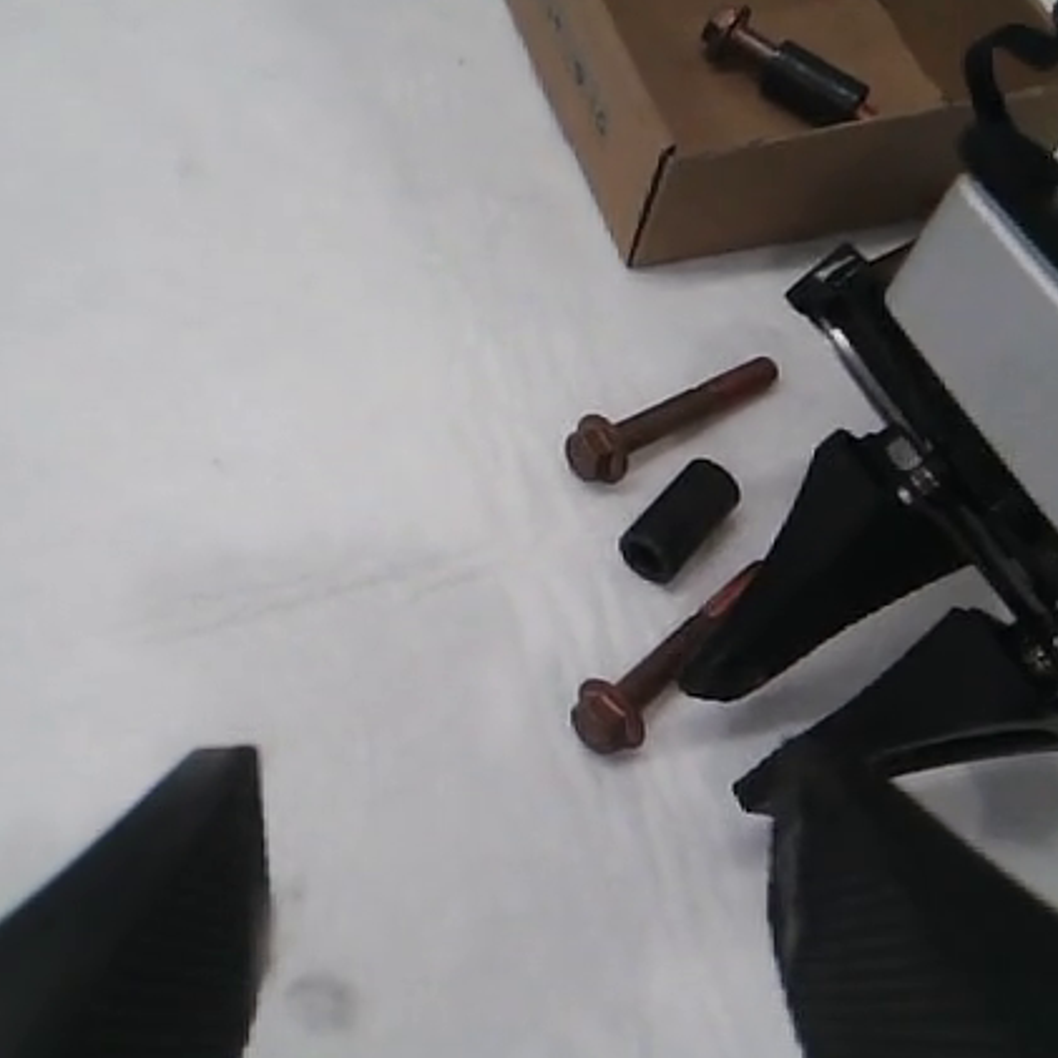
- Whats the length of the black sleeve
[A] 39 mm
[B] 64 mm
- A
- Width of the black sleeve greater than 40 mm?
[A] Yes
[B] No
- B
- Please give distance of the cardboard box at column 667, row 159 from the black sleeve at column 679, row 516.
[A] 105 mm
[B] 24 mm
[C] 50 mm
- A
